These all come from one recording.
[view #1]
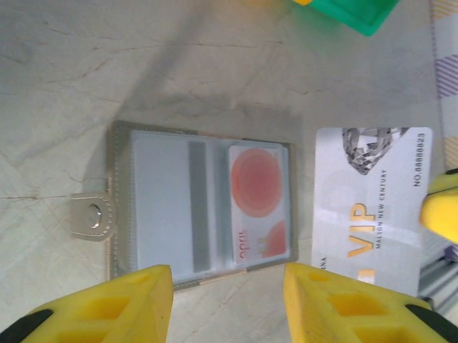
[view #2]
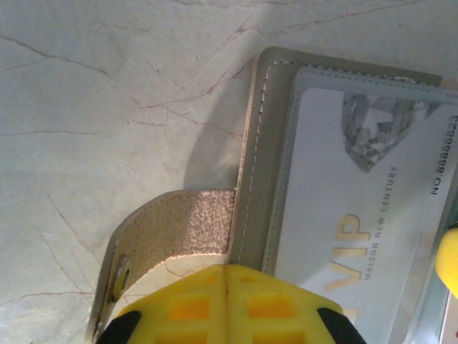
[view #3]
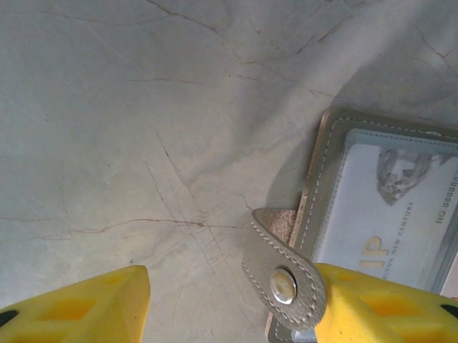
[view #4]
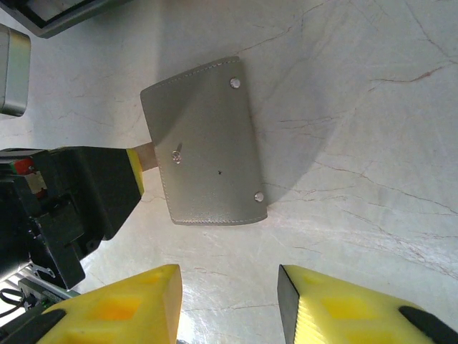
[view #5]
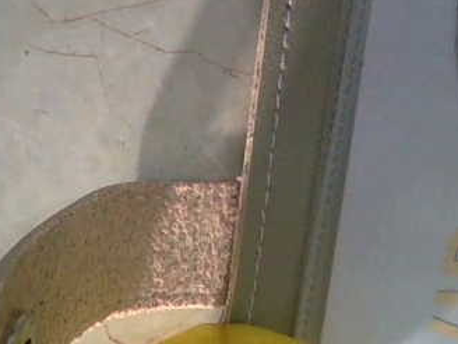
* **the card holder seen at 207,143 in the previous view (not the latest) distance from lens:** 186 millimeters
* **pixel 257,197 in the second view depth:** 82 millimeters
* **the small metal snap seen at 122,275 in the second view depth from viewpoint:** 67 millimeters
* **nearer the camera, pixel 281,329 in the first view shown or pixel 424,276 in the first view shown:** Pixel 281,329 in the first view shown
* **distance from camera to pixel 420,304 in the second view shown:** 97 millimeters
